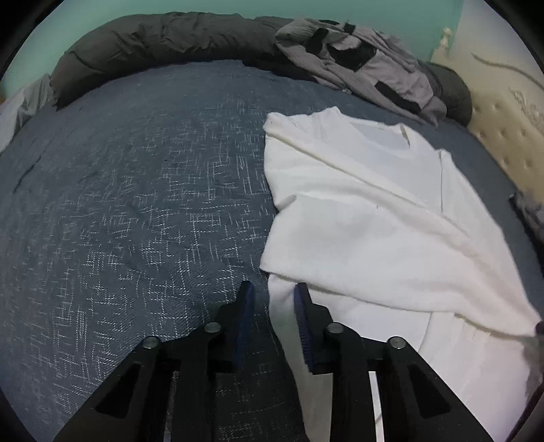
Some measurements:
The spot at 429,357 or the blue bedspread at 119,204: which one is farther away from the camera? The blue bedspread at 119,204
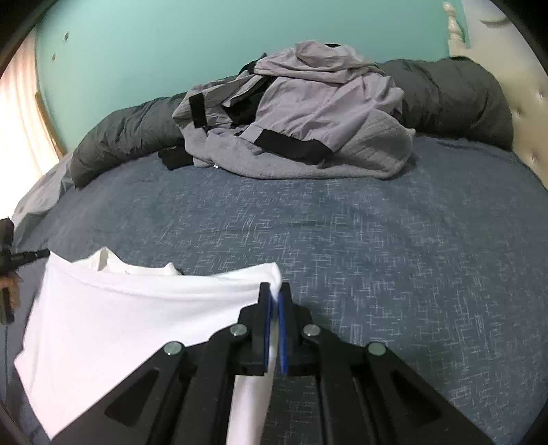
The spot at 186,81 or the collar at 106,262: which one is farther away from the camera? The spot at 186,81
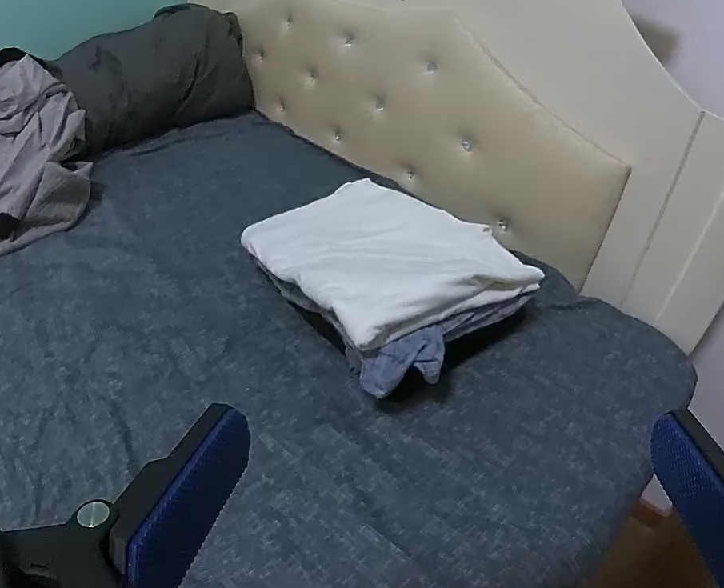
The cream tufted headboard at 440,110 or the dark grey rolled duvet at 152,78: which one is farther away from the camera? The dark grey rolled duvet
